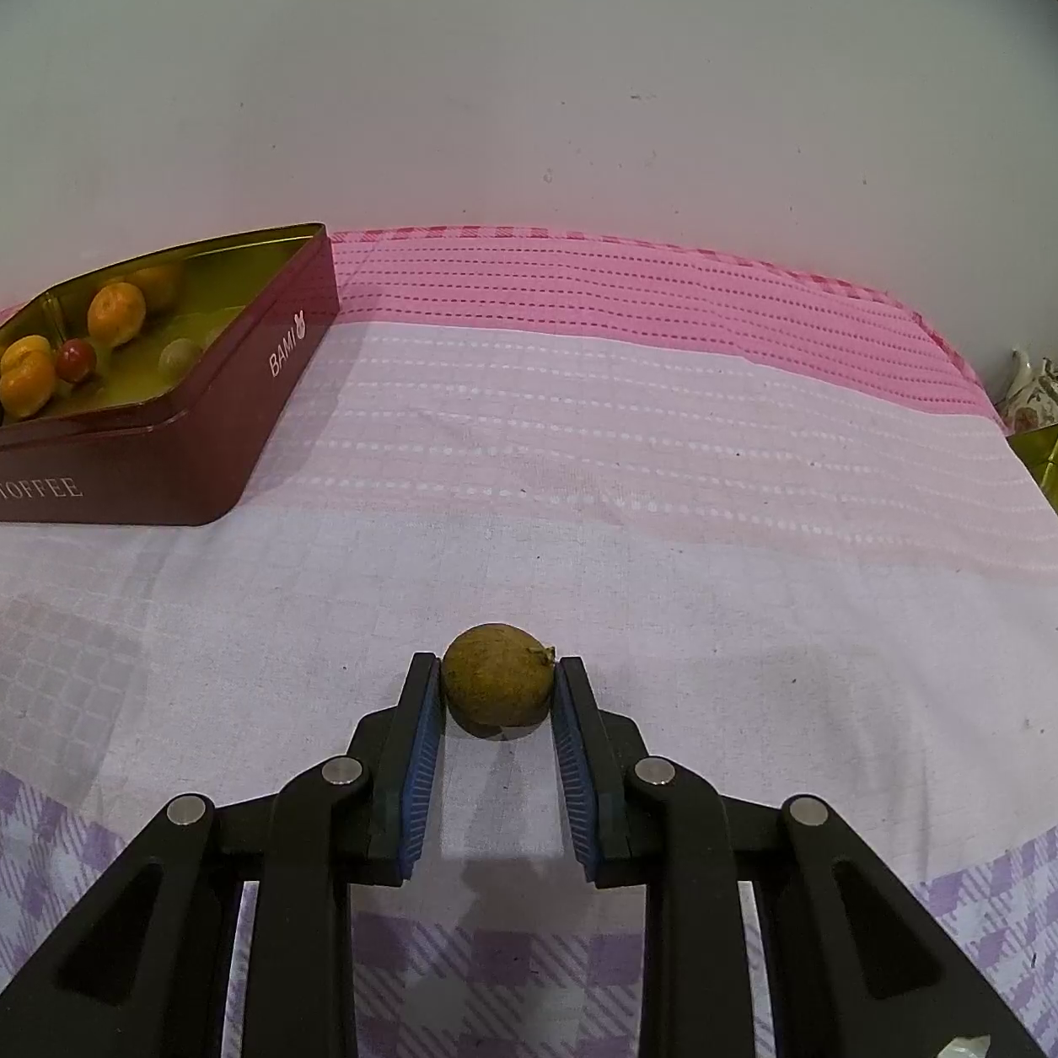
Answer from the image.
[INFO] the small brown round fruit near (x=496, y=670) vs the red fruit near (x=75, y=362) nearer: small brown round fruit
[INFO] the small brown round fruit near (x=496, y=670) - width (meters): 0.025
